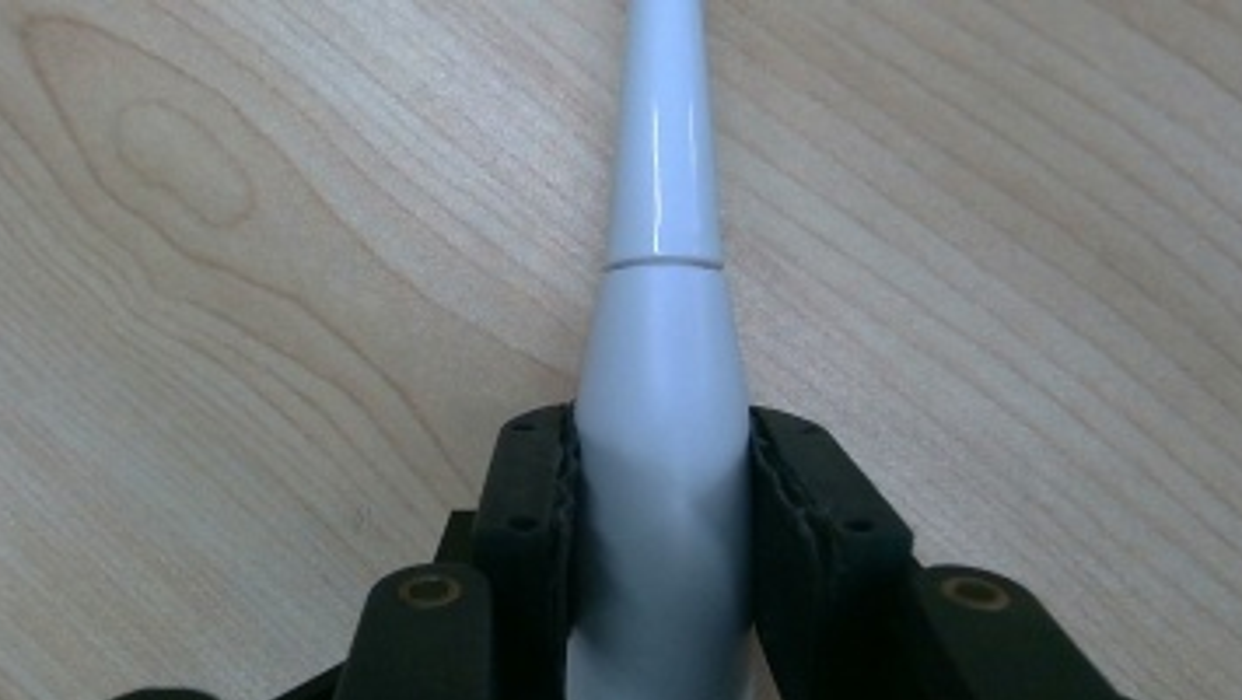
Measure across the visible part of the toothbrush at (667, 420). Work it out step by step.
Real span: about 2.0 cm
Endpoints: (575, 420), (746, 420)
Apparent span = 746 - 575 = 171 px
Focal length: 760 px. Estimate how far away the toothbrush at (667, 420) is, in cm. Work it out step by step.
Distance from the camera = focal length * real span / apparent span = 760 * 2.0 / 171 = 8.9 cm
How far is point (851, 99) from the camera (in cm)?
11.1
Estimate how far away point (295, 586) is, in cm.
11.3
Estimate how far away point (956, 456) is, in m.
0.111
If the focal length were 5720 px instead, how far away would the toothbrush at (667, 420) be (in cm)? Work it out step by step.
Distance from the camera = focal length * real span / apparent span = 5720 * 2.0 / 171 = 66.9 cm
